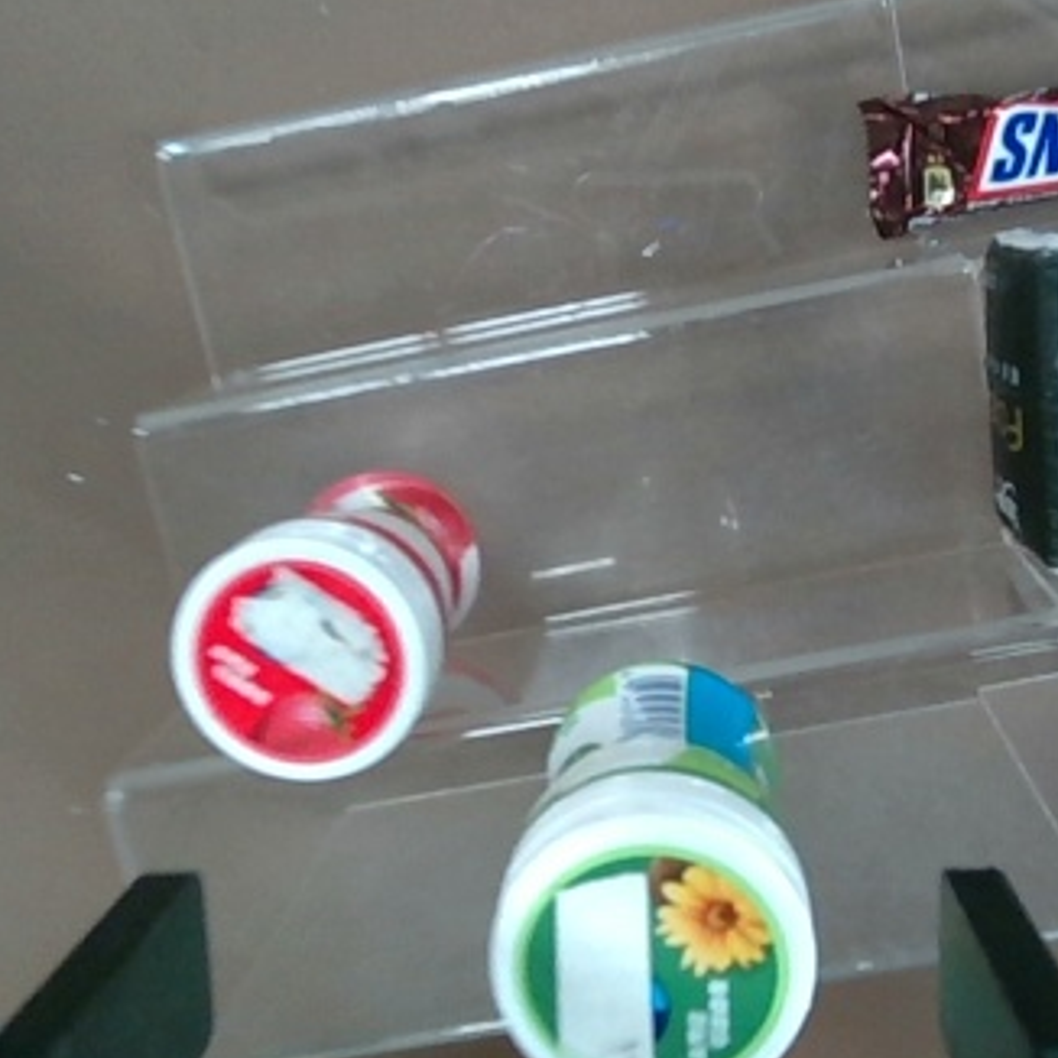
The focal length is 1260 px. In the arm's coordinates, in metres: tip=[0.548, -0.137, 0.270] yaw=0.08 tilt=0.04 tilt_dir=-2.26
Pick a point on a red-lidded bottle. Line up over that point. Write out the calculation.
Red-lidded bottle: pixel (316, 627)
Spot straight below the gripper: (652, 488)
Offset right in the image ≈ -0.064 m
Offset up in the image ≈ 0.001 m
Image right, in the arm's axes = (cos(yaw), sin(yaw)) = (cos(0.08), sin(0.08)) = (0.997, 0.080)
Image up, in the arm's axes = (-sin(yaw), cos(yaw)) = (-0.080, 0.997)
Move = offset right × image right + offset up × image up = -0.064 × (0.997, 0.080) + 0.001 × (-0.080, 0.997) = (-0.064, -0.004) m
Target = tip + move = (0.548, -0.137) + (-0.064, -0.004) = (0.484, -0.141) m
Distance to move = √((-0.064)² + (-0.004)²) = 0.064 m
Lined up already (within 0.02 m)? 0.064 ≥ 0.02, so no
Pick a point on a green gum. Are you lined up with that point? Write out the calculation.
Green gum: pixel (650, 900)
Spot straight below the gripper: (652, 488)
Offset right in the image ≈ 0.007 m
Offset up in the image ≈ -0.027 m
Image right, in the arm's axes = (cos(yaw), sin(yaw)) = (cos(0.08), sin(0.08)) = (0.997, 0.080)
Image up, in the arm's axes = (-sin(yaw), cos(yaw)) = (-0.080, 0.997)
Move = offset right × image right + offset up × image up = 0.007 × (0.997, 0.080) + (-0.027) × (-0.080, 0.997) = (0.009, -0.026) m
Target = tip + move = (0.548, -0.137) + (0.009, -0.026) = (0.557, -0.163) m
Distance to move = √(0.009² + (-0.026)²) = 0.028 m
Lined up (within 0.02 m)? 0.028 ≥ 0.02, so no
